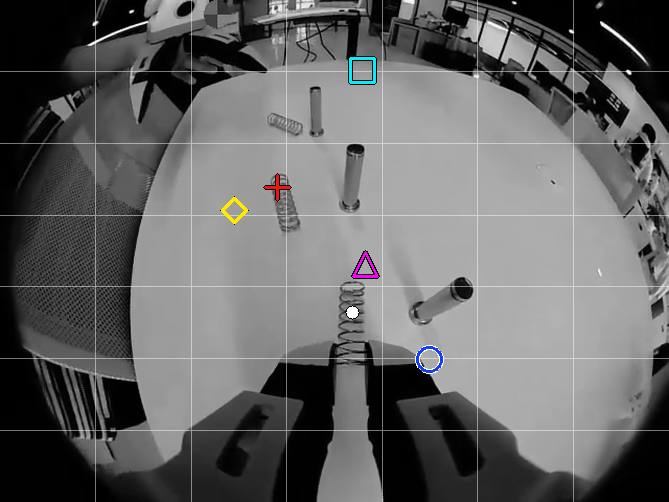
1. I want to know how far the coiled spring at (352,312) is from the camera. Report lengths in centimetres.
Roughly 13.9 centimeters from the viewpoint.
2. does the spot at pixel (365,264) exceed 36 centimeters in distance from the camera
no
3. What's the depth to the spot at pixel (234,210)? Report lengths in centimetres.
Estimated at 17.4 centimeters.
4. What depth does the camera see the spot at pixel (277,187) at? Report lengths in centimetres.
The camera is 18.6 centimeters from the spot at pixel (277,187).
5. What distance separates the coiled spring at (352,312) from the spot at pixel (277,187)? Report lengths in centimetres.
Around 12.4 centimeters.
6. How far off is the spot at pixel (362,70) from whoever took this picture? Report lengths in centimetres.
Its depth is about 36.9 centimeters.
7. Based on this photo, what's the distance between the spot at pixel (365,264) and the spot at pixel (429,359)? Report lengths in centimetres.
The distance is about 8.0 centimeters.
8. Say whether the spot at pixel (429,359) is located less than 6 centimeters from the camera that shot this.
no
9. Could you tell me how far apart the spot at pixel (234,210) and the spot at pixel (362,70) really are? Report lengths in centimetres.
~42.7 centimeters
